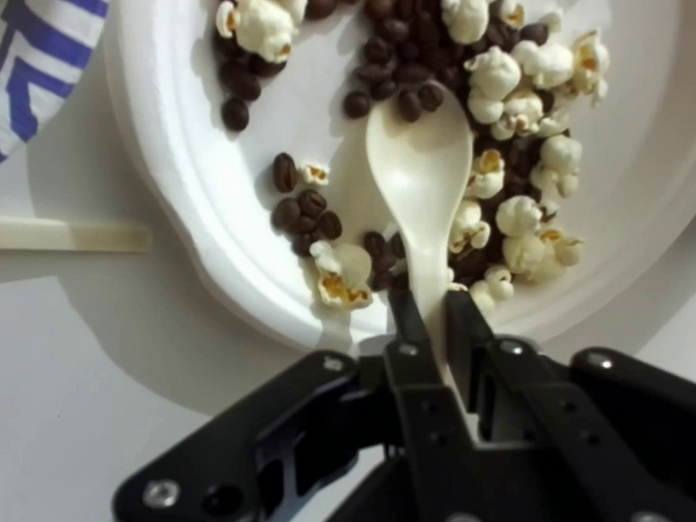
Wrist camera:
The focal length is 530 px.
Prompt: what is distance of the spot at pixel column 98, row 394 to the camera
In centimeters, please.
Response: Roughly 19.9 cm from the viewpoint.

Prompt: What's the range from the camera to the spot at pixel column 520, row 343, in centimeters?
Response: It's roughly 13.1 cm from the lens.

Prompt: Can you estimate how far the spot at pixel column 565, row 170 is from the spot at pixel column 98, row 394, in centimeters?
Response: Somewhere around 19.7 cm.

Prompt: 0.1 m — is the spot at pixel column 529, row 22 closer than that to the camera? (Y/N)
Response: N.

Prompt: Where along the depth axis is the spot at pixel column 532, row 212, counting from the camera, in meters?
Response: About 0.202 m from the camera.

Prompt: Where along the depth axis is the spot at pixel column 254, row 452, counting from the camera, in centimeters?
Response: I'd estimate 9.2 cm.

